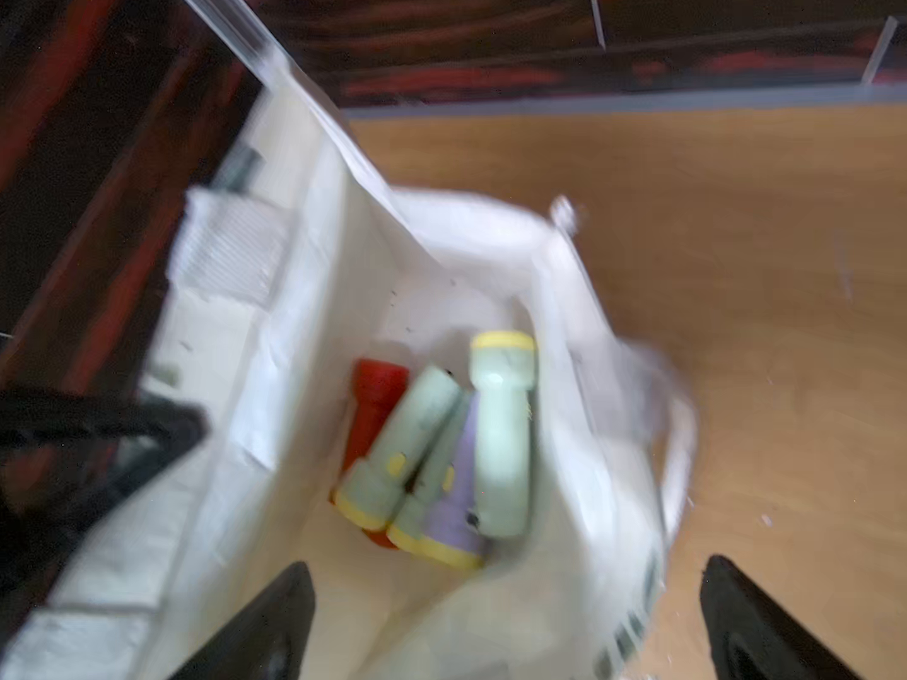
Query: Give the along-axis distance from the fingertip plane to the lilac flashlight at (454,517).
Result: approx. 0.144 m
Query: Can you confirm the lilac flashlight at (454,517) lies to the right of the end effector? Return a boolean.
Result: false
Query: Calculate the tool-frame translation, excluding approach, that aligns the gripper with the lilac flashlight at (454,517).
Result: left: 0.031 m; down: 0.137 m
